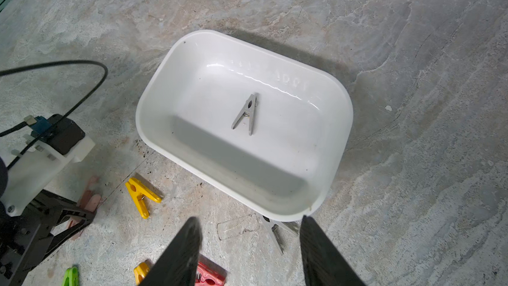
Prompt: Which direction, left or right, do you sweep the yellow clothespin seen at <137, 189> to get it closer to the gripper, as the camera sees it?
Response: Right

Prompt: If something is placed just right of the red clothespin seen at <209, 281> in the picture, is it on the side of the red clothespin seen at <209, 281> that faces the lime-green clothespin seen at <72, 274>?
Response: No

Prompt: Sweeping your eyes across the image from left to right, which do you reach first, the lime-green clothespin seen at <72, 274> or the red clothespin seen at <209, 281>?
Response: The lime-green clothespin

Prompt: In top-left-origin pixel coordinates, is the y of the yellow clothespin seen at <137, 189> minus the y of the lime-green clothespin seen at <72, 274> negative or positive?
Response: Negative

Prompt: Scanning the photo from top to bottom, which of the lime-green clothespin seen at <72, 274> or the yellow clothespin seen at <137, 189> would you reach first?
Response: The yellow clothespin

